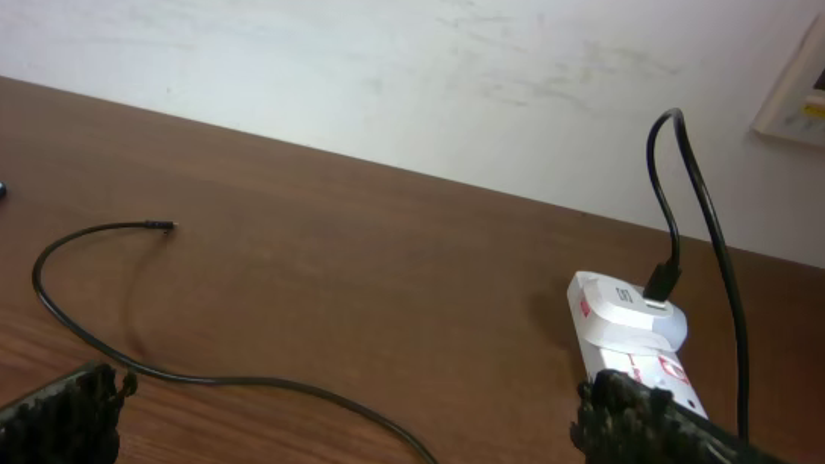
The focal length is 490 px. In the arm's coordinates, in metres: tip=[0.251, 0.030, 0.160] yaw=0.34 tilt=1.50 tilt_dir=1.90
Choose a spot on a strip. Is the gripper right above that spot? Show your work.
Strip: pixel (645, 366)
Spot straight below the gripper: below the picture
Gap right in the picture ≈ 0.223 m
Gap up in the picture ≈ 0.180 m
Picture right, in the arm's axes = (cos(yaw), sin(yaw)) = (cos(0.34), sin(0.34)) = (0.943, 0.333)
Picture up, in the arm's axes = (-sin(yaw), cos(yaw)) = (-0.333, 0.943)
Move = gap right · picture right + gap up · picture up = 0.223 · (0.943, 0.333) + 0.180 · (-0.333, 0.943) = (0.150, 0.244) m
Target = tip + move = (0.251, 0.030) + (0.150, 0.244) = (0.401, 0.274) m
Length of the move = √(0.150² + 0.244²) = 0.286 m
Lined up (within 0.02 m)? 0.286 ≥ 0.02, so no
